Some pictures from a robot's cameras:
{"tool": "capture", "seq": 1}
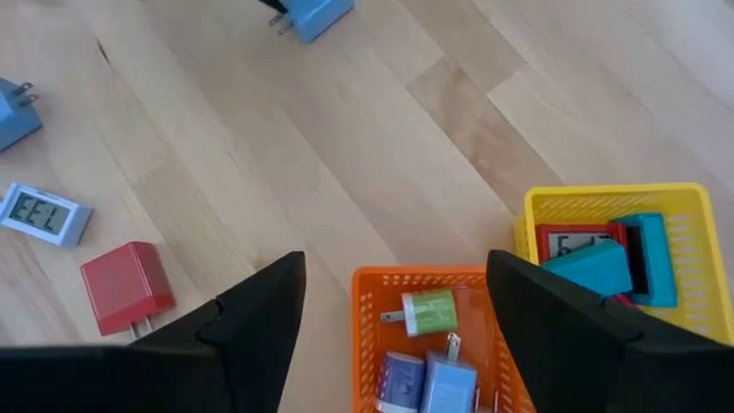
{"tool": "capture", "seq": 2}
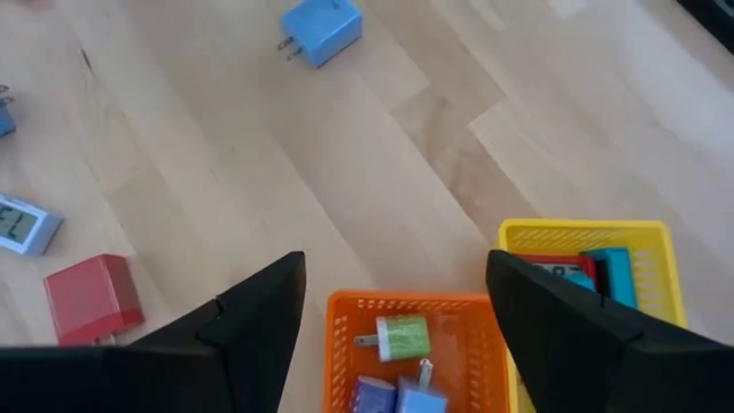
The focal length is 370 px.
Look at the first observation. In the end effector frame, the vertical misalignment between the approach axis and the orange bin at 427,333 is 0.114 meters down.
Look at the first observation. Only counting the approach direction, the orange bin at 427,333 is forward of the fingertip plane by 0.110 meters.
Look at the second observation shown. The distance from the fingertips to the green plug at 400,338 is 0.158 meters.
